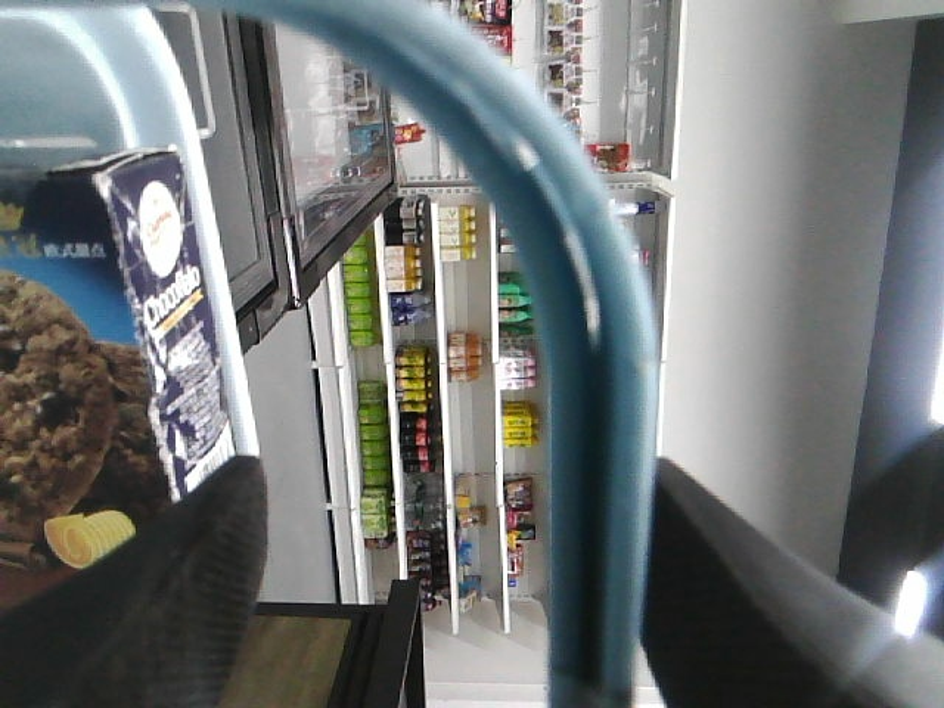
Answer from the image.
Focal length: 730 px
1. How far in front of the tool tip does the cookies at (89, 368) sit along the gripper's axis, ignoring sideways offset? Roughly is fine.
approximately 6 cm
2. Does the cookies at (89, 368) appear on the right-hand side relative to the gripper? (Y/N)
N
